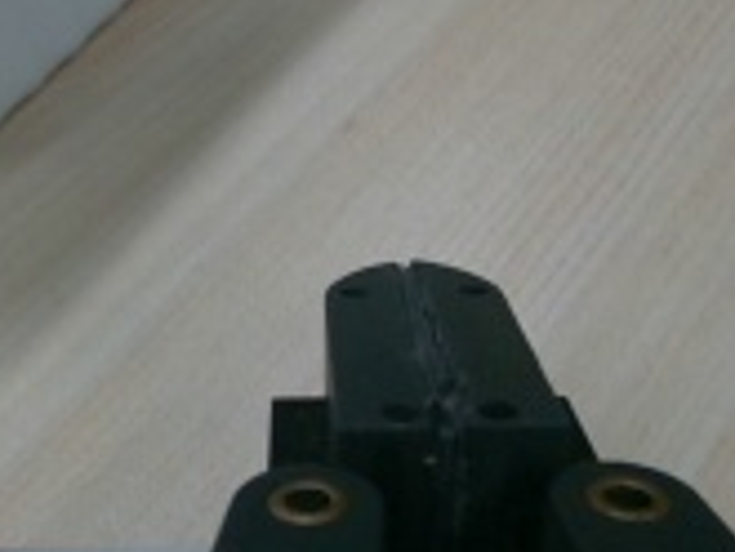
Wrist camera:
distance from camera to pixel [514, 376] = 87 mm
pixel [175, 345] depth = 155 mm
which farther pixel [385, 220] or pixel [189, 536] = pixel [385, 220]
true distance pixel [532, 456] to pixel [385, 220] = 90 mm
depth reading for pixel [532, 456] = 79 mm
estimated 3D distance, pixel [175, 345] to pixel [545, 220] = 65 mm
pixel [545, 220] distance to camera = 165 mm
